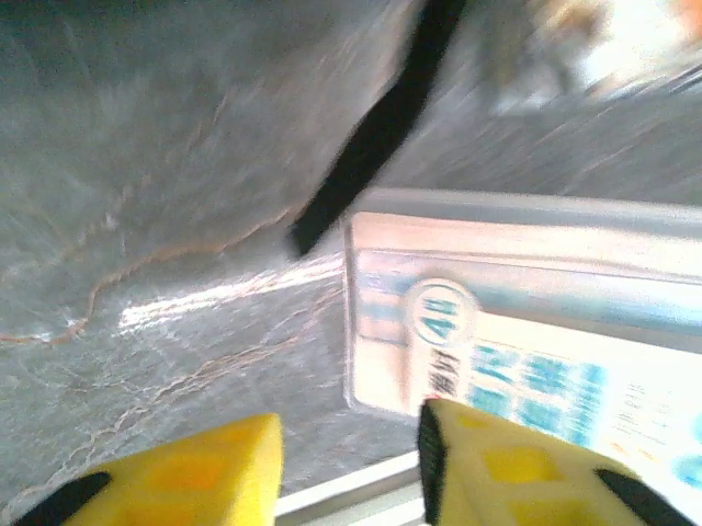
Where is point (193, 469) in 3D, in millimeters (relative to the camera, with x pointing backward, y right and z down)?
(-70, -25, 34)

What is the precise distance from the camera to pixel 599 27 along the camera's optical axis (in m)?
0.127

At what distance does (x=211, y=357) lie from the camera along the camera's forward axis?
0.143 meters

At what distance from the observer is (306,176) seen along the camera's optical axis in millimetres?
132

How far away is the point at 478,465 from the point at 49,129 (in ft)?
0.405

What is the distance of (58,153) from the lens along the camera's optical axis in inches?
4.38

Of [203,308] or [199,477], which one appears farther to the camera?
[203,308]

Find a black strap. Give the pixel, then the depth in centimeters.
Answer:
[378, 132], 13.3 centimeters

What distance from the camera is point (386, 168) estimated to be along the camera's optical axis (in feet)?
0.453

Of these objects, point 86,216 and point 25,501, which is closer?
point 86,216

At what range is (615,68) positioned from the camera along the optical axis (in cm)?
13.2

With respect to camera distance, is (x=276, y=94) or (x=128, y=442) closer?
(x=276, y=94)

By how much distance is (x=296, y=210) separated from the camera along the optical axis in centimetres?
13.4

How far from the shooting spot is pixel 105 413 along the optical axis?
13.9 cm

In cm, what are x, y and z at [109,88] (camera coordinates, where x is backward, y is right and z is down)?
(-10.9, -6.1, -4.5)

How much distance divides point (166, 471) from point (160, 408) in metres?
0.083

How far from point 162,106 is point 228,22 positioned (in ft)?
0.092

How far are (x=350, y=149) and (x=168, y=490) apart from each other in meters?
0.102
